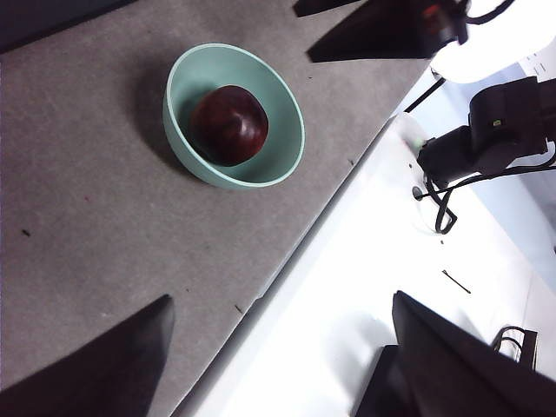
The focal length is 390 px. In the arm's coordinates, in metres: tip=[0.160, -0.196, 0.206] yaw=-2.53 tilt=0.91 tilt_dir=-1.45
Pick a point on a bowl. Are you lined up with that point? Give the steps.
Bowl: at (291, 165)
Spot straight below the gripper: (144, 347)
Offset right in the image ≈ 0.084 m
Offset up in the image ≈ 0.139 m
Image right, in the arm's axes = (cos(yaw), sin(yaw)) = (cos(-2.53), sin(-2.53)) = (-0.819, -0.574)
Image up, in the arm's axes = (-sin(yaw), cos(yaw)) = (0.574, -0.819)
Move = offset right · image right + offset up · image up = 0.084 · (-0.819, -0.574) + 0.139 · (0.574, -0.819) = (0.011, -0.162) m
Target = tip + move = (0.160, -0.196) + (0.011, -0.162) = (0.171, -0.358) m
Distance to move = √(0.011² + (-0.162)²) = 0.162 m
Lined up (within 0.02 m)? 0.162 ≥ 0.02, so no
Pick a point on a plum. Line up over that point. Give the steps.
Plum: at (228, 125)
Spot straight below the gripper: (144, 347)
Offset right in the image ≈ 0.027 m
Offset up in the image ≈ 0.155 m
Image right, in the arm's axes = (cos(yaw), sin(yaw)) = (cos(-2.53), sin(-2.53)) = (-0.819, -0.574)
Image up, in the arm's axes = (-sin(yaw), cos(yaw)) = (0.574, -0.819)
Move = offset right · image right + offset up · image up = 0.027 · (-0.819, -0.574) + 0.155 · (0.574, -0.819) = (0.067, -0.142) m
Target = tip + move = (0.160, -0.196) + (0.067, -0.142) = (0.227, -0.338) m
Distance to move = √(0.067² + (-0.142)²) = 0.157 m
Lined up to begin with (within 0.02 m)? 0.157 ≥ 0.02, so no
